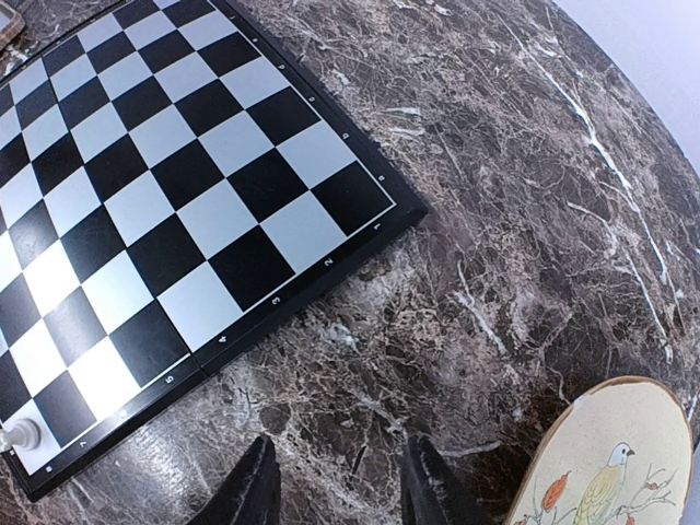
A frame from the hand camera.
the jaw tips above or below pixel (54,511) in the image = Above.
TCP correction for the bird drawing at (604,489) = Right: 17.9cm, down: 12.9cm.
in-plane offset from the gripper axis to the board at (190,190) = Left: 7.8cm, up: 4.2cm.
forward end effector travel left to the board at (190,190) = 11.9cm.
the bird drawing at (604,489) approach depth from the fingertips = 3.3cm.
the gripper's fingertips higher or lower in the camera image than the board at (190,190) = Lower.
